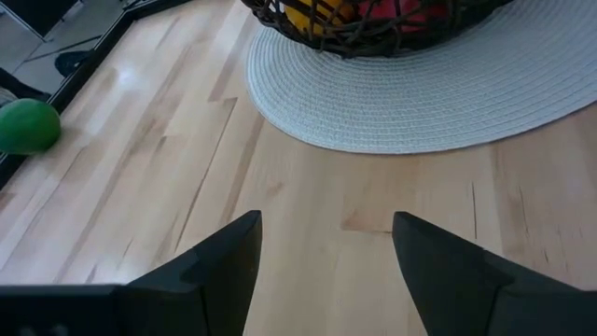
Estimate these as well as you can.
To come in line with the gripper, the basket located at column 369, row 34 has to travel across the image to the left.
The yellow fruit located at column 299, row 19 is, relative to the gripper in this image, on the left.
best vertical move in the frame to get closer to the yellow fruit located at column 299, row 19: up
